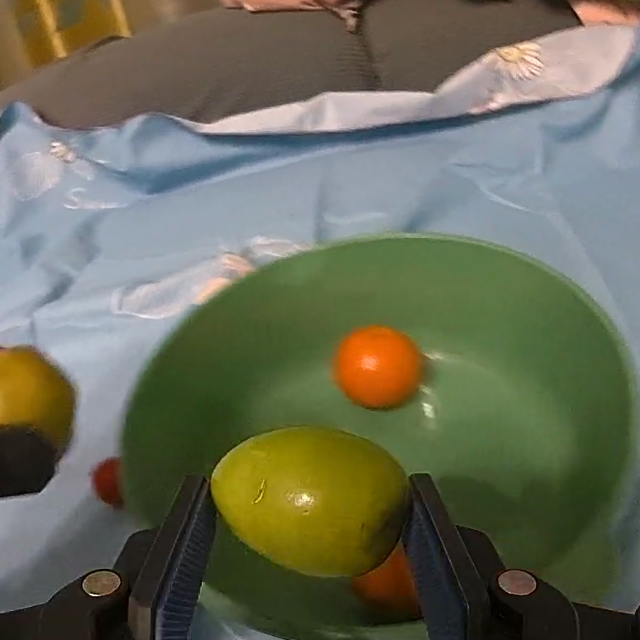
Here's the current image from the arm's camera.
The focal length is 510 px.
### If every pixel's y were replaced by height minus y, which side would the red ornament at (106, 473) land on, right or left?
left

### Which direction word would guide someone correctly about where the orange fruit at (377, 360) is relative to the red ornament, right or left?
right

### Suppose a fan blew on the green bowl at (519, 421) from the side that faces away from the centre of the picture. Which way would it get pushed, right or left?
left

